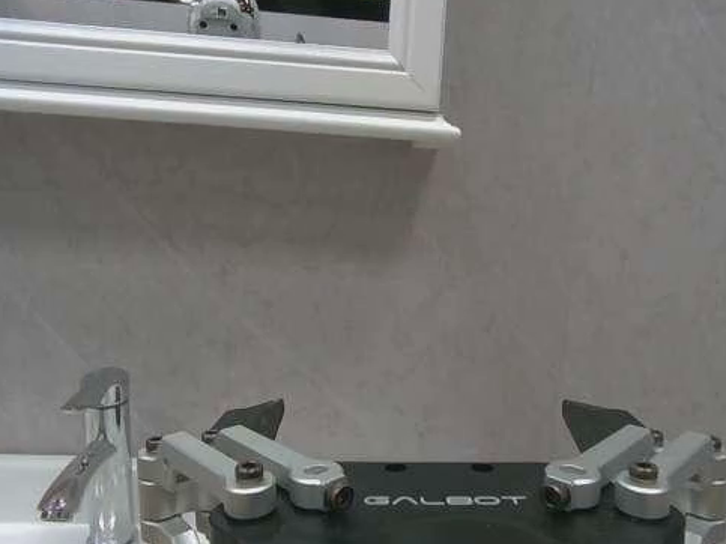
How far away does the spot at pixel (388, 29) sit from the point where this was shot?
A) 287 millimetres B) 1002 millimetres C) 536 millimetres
C) 536 millimetres
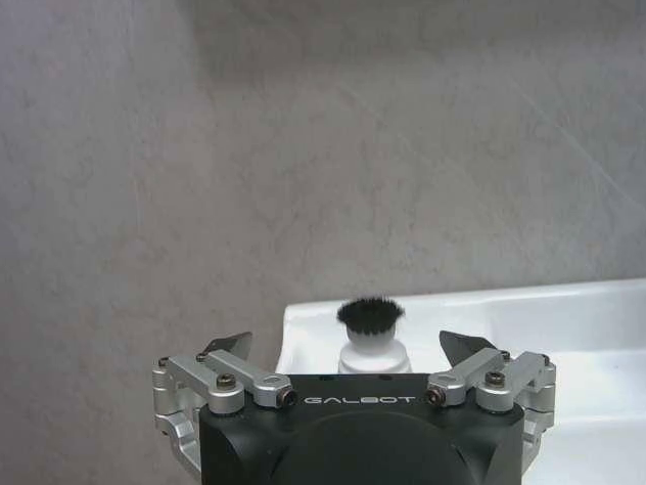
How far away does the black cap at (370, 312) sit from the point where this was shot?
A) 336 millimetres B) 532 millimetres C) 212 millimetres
C) 212 millimetres
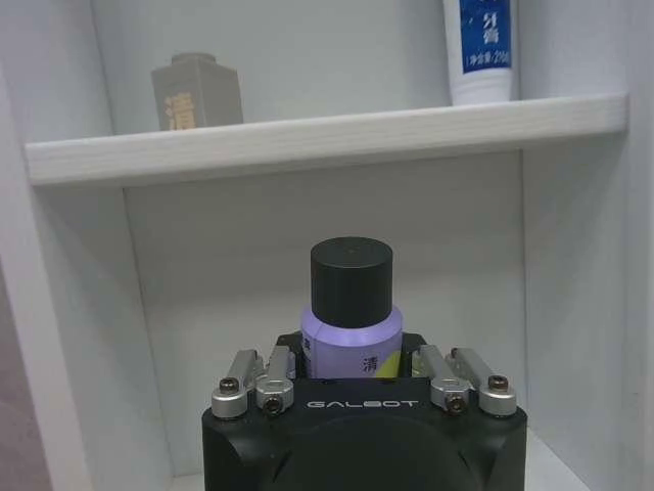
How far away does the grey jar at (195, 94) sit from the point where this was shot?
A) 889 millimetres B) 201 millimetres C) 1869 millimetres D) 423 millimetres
B) 201 millimetres
